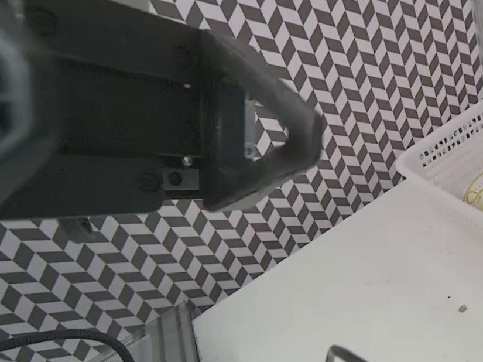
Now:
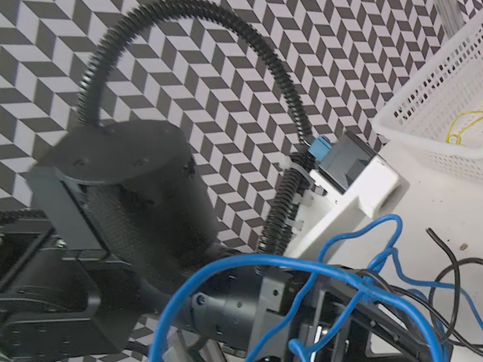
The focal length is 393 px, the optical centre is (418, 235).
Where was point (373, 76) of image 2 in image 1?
[406, 109]
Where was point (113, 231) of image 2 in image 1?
moved
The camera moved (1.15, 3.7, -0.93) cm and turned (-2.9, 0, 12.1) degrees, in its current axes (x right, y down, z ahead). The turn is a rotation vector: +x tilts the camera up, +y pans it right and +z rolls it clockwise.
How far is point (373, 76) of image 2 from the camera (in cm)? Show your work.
Match in image 1: (406, 109)
Lens distortion: small, but non-square pixels can throw off triangulation
Depth ≈ 77.6 cm
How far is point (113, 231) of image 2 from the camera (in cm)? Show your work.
Match in image 1: it moved, so can't triangulate
Depth ≈ 19.7 cm
